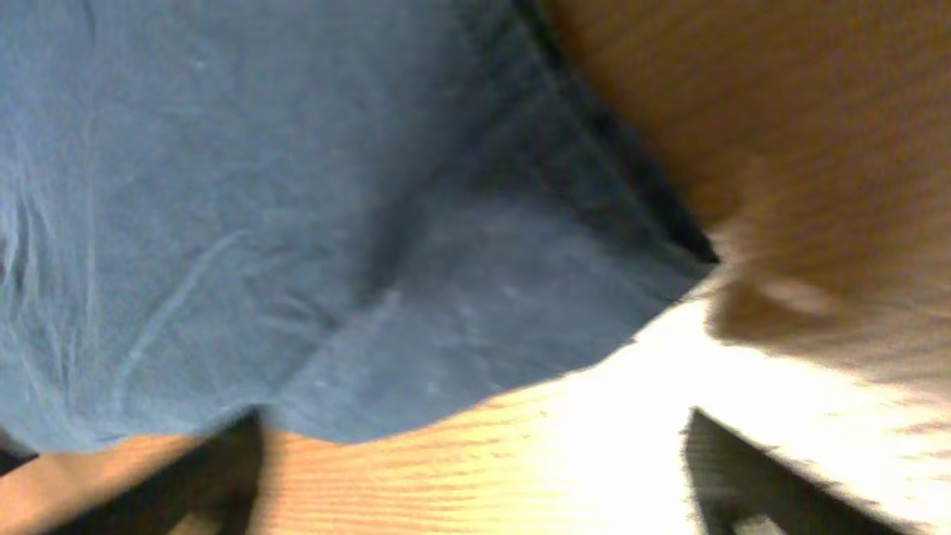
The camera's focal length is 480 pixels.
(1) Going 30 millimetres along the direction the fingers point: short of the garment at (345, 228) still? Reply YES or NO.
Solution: YES
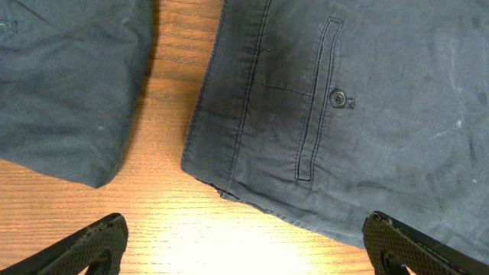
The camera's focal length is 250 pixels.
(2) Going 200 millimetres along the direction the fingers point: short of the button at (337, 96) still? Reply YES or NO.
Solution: NO
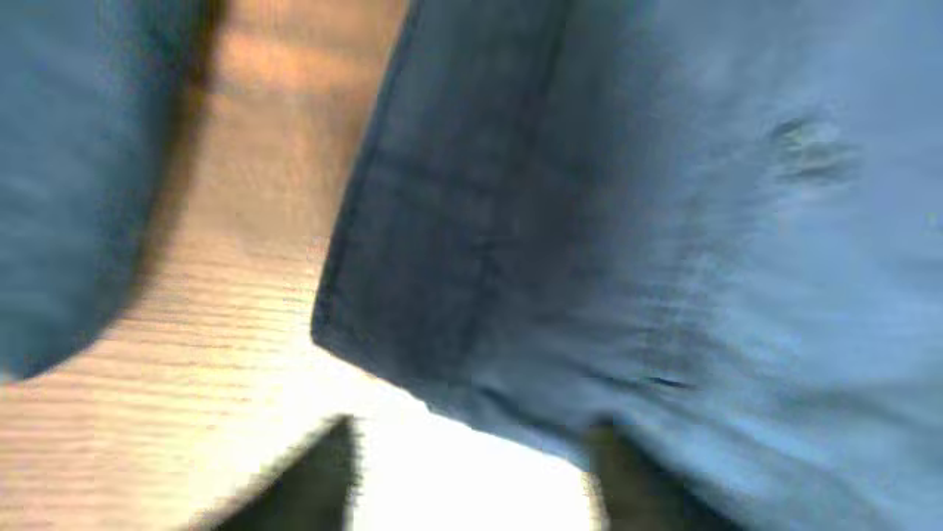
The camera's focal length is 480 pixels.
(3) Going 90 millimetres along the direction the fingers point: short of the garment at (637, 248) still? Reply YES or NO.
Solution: NO
